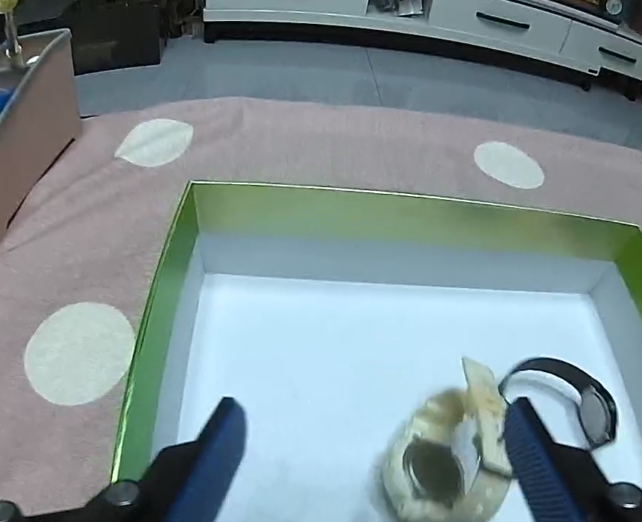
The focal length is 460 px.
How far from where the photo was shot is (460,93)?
4.901 feet

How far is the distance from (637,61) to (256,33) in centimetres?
168.8

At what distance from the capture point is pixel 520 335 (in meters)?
0.266

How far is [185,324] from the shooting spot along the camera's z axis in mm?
231

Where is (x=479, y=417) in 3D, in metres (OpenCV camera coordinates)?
(0.060, 0.060, 0.162)

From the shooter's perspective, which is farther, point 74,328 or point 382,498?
point 74,328

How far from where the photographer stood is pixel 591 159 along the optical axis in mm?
433

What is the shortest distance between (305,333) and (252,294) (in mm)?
41

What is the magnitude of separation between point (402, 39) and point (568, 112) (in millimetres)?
717

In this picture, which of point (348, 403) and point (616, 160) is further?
point (616, 160)

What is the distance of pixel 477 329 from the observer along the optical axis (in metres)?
0.267

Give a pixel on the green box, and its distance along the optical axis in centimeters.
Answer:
(150, 334), 17.3 centimeters

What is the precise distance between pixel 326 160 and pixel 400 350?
0.599ft

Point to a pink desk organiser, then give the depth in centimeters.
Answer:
(23,140), 29.6 centimeters

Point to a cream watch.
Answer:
(441, 468)

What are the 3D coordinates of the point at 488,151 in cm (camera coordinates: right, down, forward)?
(15.8, -10.7, 41.2)

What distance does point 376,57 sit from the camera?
161.3 centimetres

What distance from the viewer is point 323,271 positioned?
0.900 feet

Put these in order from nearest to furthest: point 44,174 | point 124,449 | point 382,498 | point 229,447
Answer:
point 229,447 < point 124,449 < point 382,498 < point 44,174

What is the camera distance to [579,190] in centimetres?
38.9
